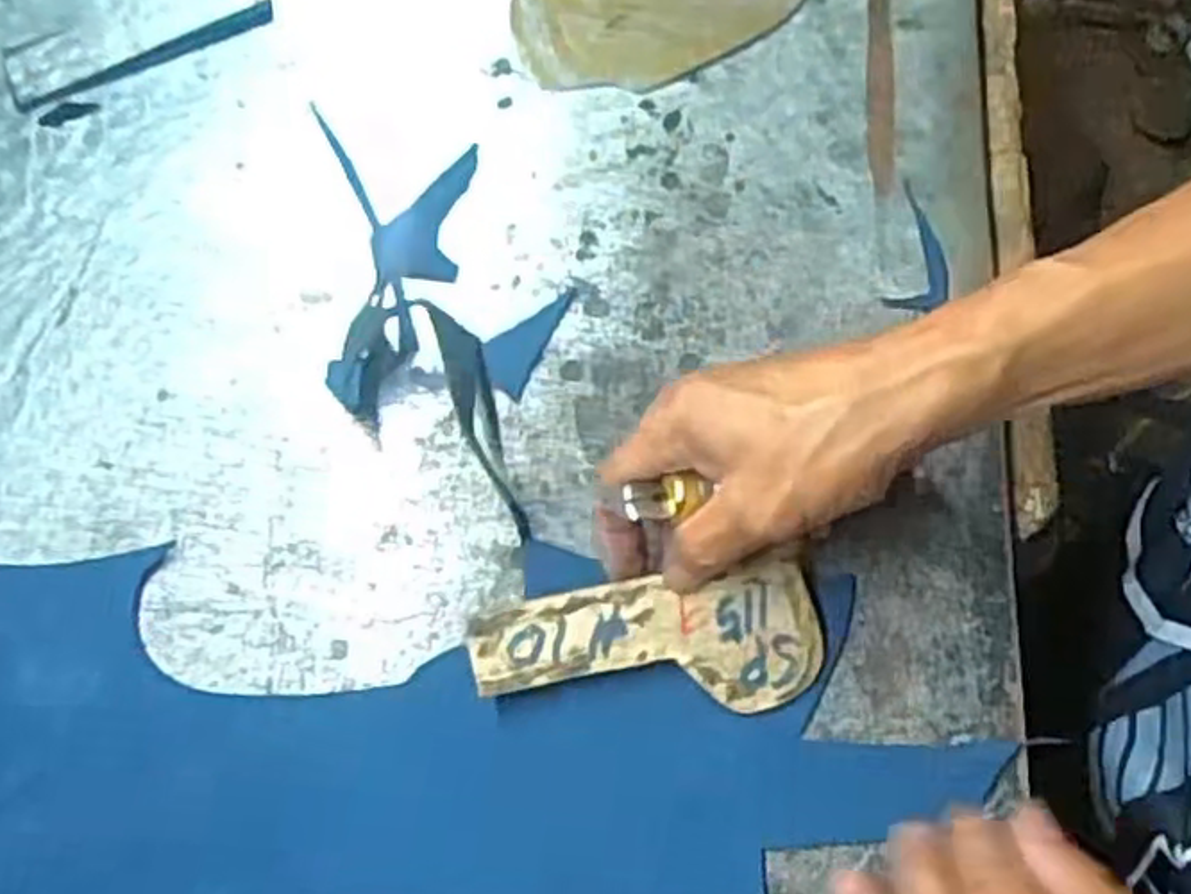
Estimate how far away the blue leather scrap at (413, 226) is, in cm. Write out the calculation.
Edge pixels: (316, 111), (452, 282)
Physical size: about 10.3 cm
Apparent size = sqrt((452 - 316)^2 + (282 - 111)^2) = 218 px
Focal length: about 1120 px
Distance = focal length * physical size / apparent size = 1120 * 10.3 / 218 = 52.9 cm
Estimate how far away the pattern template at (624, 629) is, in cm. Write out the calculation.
Edge pixels: (474, 684), (821, 626)
Physical size: about 13.4 cm
Apparent size = sqrt((821 - 474)^2 + (684 - 626)^2) = 352 px
Distance = focal length * physical size / apparent size = 1120 * 13.4 / 352 = 42.6 cm
